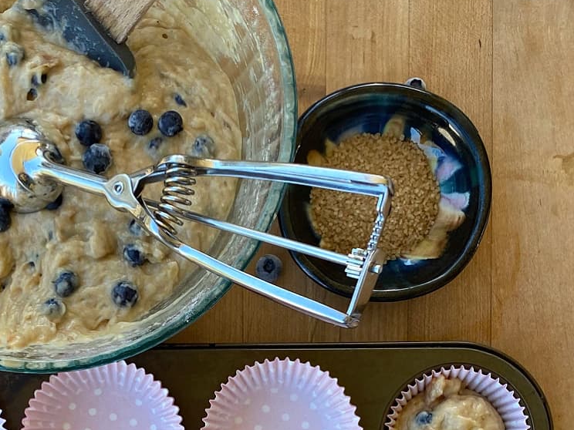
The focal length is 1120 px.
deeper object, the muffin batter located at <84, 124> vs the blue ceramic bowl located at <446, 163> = blue ceramic bowl
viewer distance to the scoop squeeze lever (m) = 0.48
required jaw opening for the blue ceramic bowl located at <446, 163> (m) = 0.11
